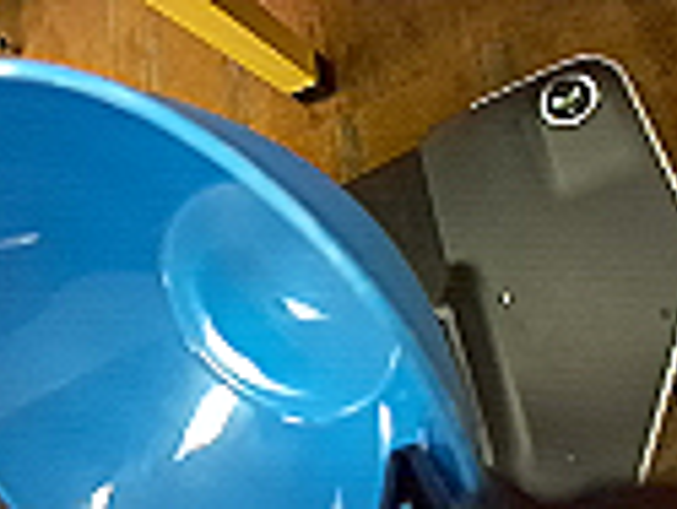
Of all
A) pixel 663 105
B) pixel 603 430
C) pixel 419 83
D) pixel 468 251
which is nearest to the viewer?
pixel 603 430

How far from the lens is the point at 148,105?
9.8 cm

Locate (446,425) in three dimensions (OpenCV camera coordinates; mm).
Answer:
(23, 36, 103)

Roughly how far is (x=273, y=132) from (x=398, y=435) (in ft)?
3.39

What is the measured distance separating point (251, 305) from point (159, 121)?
97 millimetres

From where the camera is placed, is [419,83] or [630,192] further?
[419,83]

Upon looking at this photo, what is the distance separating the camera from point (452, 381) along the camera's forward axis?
0.353ft

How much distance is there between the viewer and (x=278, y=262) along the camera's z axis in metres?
0.17

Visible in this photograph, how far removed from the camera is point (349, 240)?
101mm

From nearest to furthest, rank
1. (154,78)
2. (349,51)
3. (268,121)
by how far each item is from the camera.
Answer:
(349,51) → (268,121) → (154,78)

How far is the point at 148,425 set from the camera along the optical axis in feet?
0.62

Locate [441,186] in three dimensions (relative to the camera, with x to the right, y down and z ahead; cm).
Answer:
(11.9, -7.8, 55.9)

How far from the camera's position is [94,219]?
16.6 cm

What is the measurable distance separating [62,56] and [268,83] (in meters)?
1.10

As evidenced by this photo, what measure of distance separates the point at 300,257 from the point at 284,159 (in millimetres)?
59

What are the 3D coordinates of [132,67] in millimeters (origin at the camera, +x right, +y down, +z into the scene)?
(-620, -567, 1503)

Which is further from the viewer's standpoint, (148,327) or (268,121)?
(268,121)

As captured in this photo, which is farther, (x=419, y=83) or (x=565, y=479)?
(x=419, y=83)

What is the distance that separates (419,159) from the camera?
2.070 feet

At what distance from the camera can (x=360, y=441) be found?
172 millimetres

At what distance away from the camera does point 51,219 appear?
0.532ft

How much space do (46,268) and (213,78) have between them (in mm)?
1208

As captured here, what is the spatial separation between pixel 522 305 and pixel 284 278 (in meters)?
0.36
